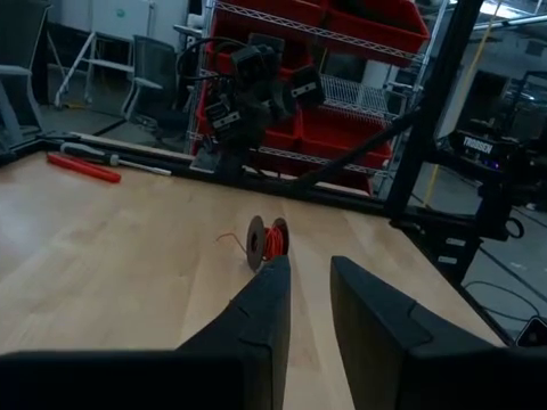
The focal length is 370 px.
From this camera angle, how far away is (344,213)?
29.11 inches

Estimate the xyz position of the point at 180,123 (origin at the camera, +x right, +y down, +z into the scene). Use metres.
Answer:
(-0.745, -0.653, 2.973)

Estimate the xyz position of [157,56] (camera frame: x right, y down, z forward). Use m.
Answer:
(-0.973, -1.251, 3.111)

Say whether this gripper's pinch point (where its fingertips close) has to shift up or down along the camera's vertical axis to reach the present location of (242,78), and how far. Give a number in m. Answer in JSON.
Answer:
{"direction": "up", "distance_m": 0.214}

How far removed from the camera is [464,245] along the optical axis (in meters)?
0.812

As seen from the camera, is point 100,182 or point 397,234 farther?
point 397,234

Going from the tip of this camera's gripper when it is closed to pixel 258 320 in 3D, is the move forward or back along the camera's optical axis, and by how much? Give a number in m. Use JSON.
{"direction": "back", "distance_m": 0.043}

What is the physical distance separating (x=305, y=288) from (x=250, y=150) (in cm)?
37.1

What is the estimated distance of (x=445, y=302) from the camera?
0.491 m

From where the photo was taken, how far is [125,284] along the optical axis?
37.6 cm

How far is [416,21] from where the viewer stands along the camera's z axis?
187.3 centimetres

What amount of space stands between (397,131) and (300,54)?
1.425 metres

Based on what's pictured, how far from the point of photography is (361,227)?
0.689 m

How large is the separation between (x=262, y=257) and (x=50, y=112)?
13.510 ft

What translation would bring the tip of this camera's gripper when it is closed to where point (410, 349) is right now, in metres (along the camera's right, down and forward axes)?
(0.010, 0.003, -0.052)

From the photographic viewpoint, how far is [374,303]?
0.073 meters

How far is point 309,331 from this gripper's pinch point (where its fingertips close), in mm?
283

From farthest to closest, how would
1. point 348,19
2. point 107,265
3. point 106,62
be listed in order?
point 106,62, point 348,19, point 107,265

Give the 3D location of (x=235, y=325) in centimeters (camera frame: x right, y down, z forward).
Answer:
(-0.7, 2.1, 6.4)

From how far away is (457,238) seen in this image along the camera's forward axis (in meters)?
0.811

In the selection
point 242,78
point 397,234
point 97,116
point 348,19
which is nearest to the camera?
point 242,78

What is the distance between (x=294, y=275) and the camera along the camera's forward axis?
470 millimetres

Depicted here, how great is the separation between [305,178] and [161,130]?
2.556 metres

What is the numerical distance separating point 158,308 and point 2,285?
0.460 feet

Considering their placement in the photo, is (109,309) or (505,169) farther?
(505,169)

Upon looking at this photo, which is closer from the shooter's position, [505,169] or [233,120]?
[233,120]

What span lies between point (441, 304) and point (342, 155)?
36.5 centimetres
